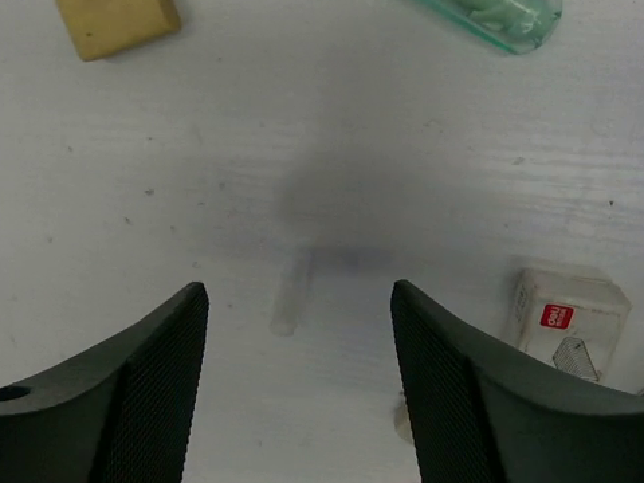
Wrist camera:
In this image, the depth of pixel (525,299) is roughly 7 inches.
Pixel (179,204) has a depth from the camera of 7 inches.
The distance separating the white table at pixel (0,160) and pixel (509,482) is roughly 8 inches.
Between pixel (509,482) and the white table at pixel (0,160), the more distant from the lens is the white table at pixel (0,160).
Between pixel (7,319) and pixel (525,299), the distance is 8 inches.
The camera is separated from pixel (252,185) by 7 inches.
